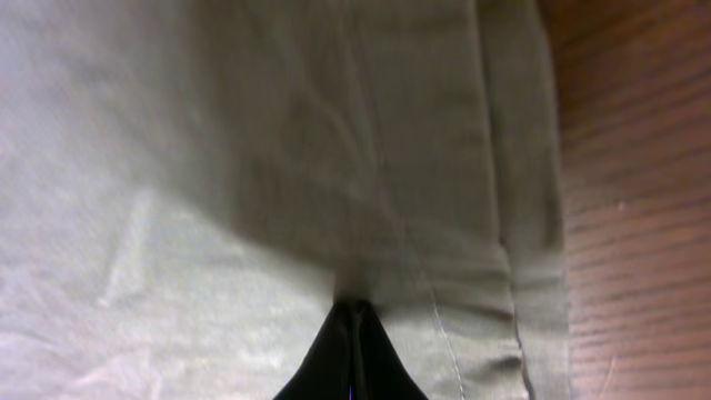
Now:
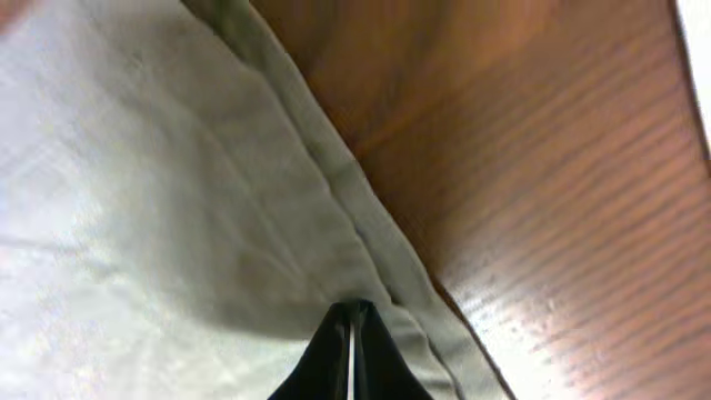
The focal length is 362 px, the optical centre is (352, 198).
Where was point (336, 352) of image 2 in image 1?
on the gripper
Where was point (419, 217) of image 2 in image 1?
moved
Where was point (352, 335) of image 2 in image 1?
on the gripper
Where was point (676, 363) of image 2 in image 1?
out of view
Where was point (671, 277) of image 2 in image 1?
out of view
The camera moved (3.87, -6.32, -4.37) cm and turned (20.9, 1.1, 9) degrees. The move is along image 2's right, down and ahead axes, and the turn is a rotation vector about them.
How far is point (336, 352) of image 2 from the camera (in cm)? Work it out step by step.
Same point in image 1: it moves with the camera, so can't triangulate
Depth by eye ≈ 6.8 cm
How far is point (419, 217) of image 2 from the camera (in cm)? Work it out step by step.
Same point in image 1: it moved, so can't triangulate
Depth by eye ≈ 9.0 cm
